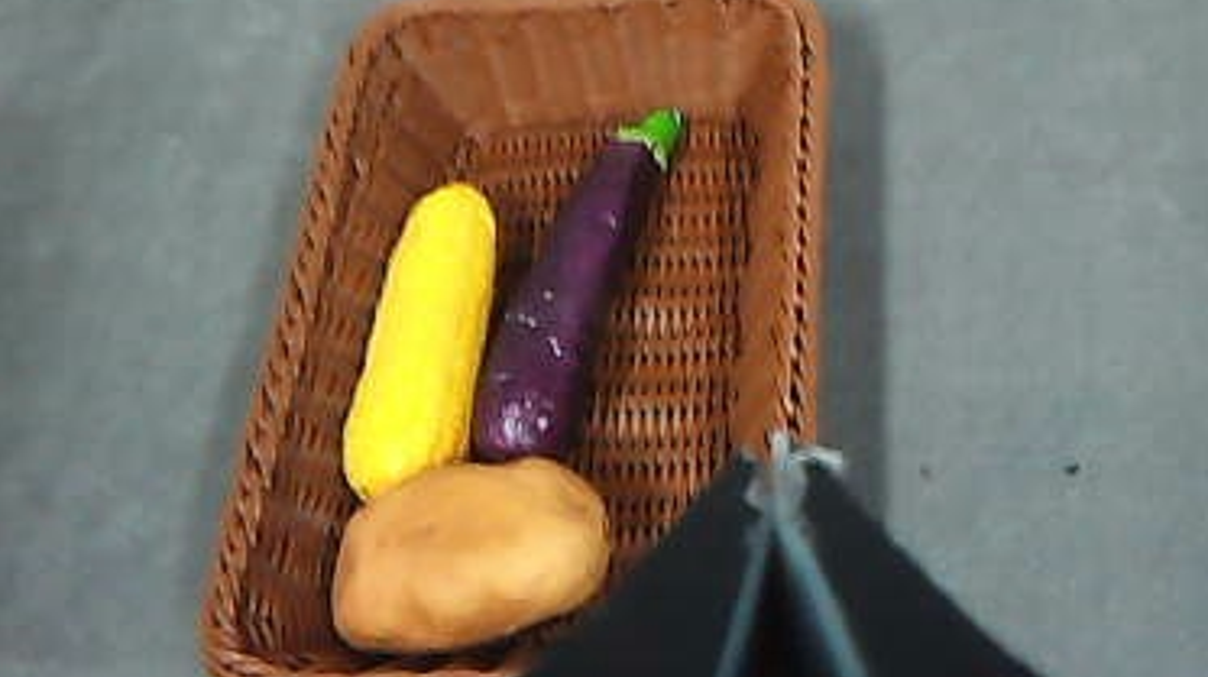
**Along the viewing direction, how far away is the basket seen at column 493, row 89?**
About 61.5 centimetres

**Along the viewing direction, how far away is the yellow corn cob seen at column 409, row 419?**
About 49.7 centimetres

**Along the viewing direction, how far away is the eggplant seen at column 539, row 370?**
About 50.5 centimetres

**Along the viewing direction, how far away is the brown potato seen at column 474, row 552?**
About 45.8 centimetres

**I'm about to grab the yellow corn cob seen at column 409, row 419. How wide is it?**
About 4.0 centimetres

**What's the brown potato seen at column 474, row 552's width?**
About 5.7 centimetres

